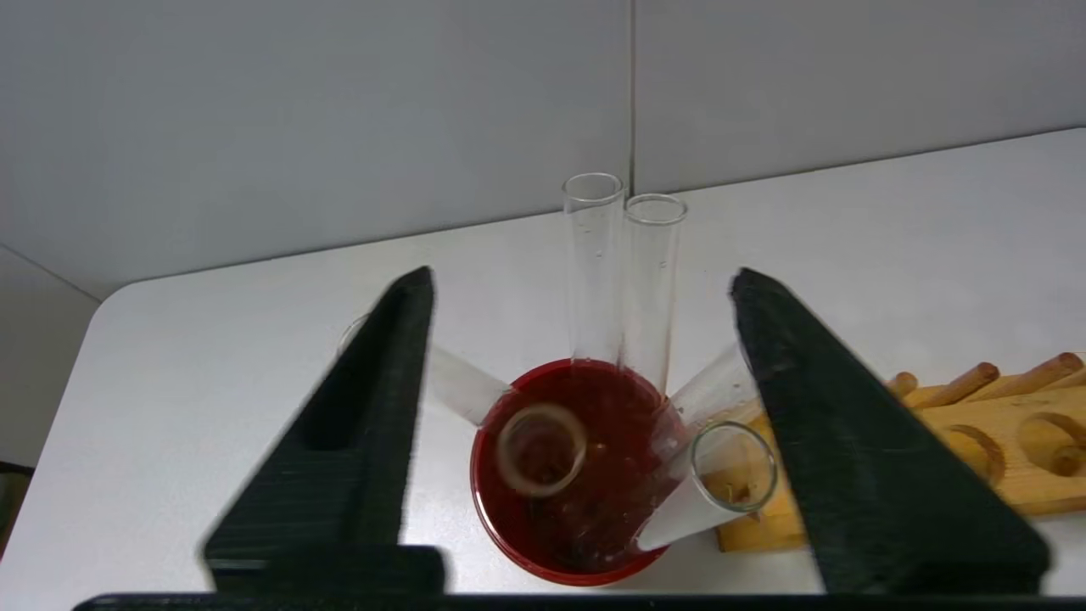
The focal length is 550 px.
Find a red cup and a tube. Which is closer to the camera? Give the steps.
Red cup: pixel (548, 383), depth: about 22.9 cm
Tube: pixel (654, 213), depth: about 37.6 cm
Comparison: 22.9 < 37.6
Closer to the camera: red cup
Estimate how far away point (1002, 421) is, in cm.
19.3
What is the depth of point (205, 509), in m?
0.314
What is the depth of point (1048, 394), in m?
0.196
